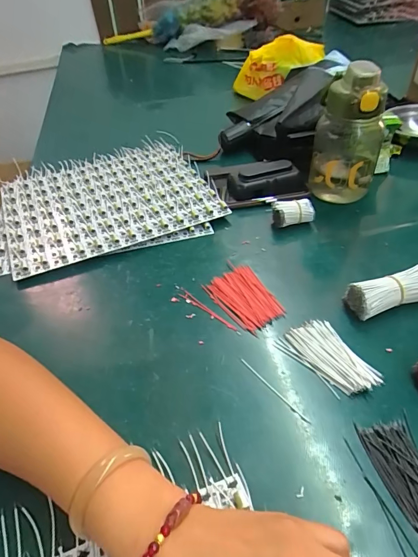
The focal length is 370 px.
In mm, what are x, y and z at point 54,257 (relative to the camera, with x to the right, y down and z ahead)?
(-193, -26, 465)

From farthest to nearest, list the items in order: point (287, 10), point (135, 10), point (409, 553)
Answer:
point (135, 10)
point (287, 10)
point (409, 553)

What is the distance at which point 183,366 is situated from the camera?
1.186 feet

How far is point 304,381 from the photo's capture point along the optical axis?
0.344 m

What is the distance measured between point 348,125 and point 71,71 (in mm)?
1081

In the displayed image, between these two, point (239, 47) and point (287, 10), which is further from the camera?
point (239, 47)

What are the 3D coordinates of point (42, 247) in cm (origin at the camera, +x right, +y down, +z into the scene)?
(-21.3, -4.0, 47.7)

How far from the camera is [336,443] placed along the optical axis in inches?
11.94

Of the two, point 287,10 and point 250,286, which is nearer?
point 250,286

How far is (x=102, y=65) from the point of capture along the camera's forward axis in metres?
1.173

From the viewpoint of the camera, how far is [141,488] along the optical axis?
231 millimetres

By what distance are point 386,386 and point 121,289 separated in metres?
0.296

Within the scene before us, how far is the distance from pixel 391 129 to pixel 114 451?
1.769 feet

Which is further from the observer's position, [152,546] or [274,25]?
[274,25]

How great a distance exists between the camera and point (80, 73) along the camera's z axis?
1190 millimetres

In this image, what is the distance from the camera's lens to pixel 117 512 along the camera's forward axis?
0.719ft

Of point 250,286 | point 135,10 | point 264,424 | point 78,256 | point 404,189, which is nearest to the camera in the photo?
point 264,424

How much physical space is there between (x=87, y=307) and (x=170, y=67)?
871mm

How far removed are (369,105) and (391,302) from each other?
8.89 inches

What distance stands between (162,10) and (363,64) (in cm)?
83.3

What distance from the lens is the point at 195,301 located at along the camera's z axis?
1.377ft

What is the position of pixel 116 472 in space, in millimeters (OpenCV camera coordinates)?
(-58, 122, 234)

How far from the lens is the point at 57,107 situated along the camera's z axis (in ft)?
4.170
